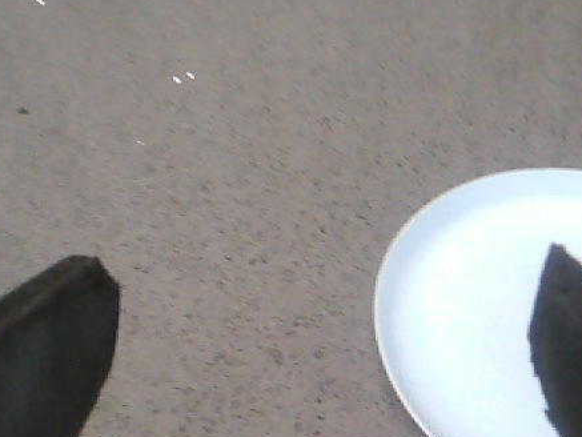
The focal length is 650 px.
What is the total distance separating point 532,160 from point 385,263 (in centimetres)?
13.4

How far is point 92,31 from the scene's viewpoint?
0.576 meters

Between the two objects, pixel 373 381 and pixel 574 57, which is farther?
pixel 574 57

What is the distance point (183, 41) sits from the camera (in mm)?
544

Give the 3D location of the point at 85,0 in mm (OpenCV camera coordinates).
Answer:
(-196, -208, 622)

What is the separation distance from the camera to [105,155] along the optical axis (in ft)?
1.486

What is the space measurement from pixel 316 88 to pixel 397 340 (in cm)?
22.4

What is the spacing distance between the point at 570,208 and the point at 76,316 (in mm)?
322

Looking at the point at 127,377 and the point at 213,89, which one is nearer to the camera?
the point at 127,377

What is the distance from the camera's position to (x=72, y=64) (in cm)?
54.0

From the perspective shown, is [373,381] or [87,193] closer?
[373,381]

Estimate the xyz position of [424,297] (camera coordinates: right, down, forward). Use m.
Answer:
(0.068, 0.040, 0.336)

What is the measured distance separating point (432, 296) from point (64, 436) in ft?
0.869

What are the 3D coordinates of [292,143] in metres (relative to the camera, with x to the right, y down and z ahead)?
(0.001, -0.050, 0.436)

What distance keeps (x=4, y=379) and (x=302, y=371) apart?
249 millimetres

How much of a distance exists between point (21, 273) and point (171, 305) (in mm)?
95

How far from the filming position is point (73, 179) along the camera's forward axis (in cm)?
43.9

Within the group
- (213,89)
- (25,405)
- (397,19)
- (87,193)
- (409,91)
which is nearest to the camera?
(25,405)

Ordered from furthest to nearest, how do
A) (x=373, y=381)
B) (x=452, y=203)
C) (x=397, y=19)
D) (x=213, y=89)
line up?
1. (x=397, y=19)
2. (x=213, y=89)
3. (x=452, y=203)
4. (x=373, y=381)

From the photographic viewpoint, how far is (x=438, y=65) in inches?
18.71

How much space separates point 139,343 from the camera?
0.345 metres

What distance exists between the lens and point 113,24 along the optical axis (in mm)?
581

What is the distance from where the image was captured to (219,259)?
37.5 cm
